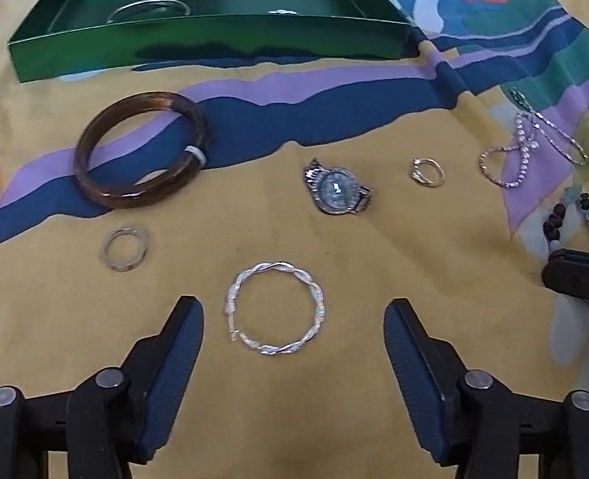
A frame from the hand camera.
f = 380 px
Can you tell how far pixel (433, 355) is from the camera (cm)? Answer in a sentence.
The depth of pixel (433, 355) is 8.7 cm.

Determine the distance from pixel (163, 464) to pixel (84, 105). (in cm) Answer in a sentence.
The estimated distance from pixel (84, 105) to pixel (163, 464) is 20.3 cm.

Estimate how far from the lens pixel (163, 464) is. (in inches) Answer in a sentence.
The z-distance from the camera to pixel (163, 464) is 4.5 in.

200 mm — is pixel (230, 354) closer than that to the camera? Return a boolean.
True

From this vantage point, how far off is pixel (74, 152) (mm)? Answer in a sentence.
The estimated depth of pixel (74, 152) from the camera is 175 mm.

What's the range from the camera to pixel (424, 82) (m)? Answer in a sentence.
Relative to the camera, pixel (424, 82) sits at a depth of 0.256 m.

